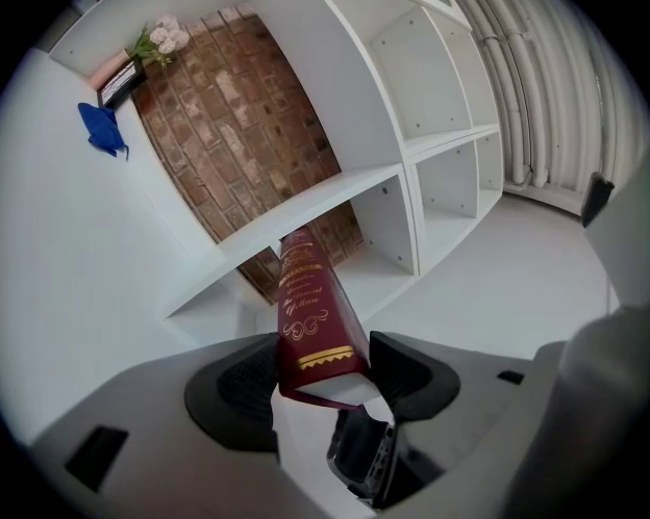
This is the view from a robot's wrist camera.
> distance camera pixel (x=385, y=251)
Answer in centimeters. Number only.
41.8
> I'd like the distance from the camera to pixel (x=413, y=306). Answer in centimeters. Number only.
62.3
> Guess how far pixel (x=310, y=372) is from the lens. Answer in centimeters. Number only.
6.5
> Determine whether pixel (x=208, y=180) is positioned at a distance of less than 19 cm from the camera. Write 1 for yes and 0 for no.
0
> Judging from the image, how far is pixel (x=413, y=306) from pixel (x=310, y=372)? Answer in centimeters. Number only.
69.9
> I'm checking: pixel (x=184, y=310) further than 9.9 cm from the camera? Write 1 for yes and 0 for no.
1
